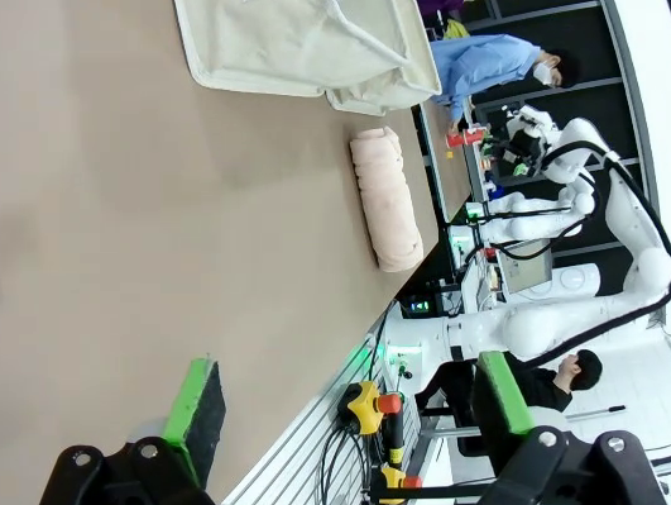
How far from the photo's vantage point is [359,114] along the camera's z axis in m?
0.751

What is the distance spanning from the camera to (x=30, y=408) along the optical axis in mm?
194

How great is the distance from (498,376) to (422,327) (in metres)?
0.982

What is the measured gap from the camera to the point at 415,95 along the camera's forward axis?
72.8 centimetres

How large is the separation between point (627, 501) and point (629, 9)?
4462mm

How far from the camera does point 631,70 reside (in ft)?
10.628

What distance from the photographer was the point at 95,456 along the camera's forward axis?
0.093 meters

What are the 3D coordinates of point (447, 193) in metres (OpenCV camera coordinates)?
(0.571, -0.301, 2.270)

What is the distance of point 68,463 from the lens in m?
0.089

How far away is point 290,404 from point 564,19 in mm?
4403

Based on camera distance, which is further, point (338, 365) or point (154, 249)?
point (338, 365)

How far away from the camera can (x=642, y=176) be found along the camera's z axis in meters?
3.456

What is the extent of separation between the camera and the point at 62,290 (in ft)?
0.746

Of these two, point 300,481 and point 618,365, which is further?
point 618,365

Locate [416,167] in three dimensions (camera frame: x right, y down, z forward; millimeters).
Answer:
(193, -202, 1073)

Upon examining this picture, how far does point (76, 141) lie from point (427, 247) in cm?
87.0

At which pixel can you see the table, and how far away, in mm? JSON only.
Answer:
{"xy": [91, 246], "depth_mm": 251}

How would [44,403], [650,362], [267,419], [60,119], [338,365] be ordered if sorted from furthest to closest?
[650,362]
[338,365]
[267,419]
[60,119]
[44,403]
